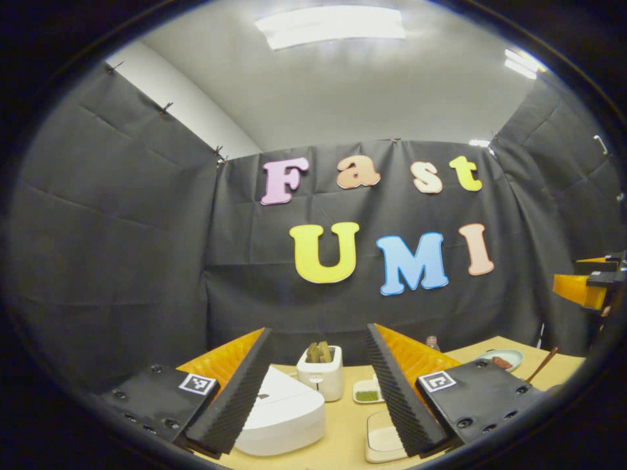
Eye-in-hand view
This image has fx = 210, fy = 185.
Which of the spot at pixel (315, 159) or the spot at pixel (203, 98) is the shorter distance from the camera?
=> the spot at pixel (315, 159)
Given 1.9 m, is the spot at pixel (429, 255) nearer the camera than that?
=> yep
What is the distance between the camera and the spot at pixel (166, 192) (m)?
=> 0.893 m
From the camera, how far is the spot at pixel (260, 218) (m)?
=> 1.140 m
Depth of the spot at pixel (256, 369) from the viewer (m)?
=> 0.098 m
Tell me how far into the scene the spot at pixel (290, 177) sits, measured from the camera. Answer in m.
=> 1.199 m
